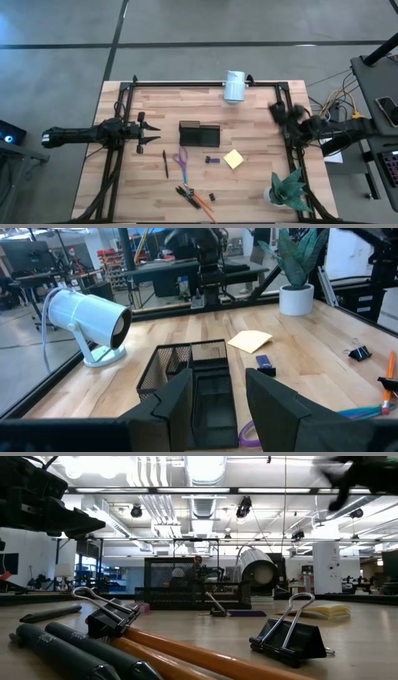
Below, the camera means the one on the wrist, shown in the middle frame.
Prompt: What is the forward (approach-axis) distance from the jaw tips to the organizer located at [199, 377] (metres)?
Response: 0.217

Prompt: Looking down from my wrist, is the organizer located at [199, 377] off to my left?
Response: yes

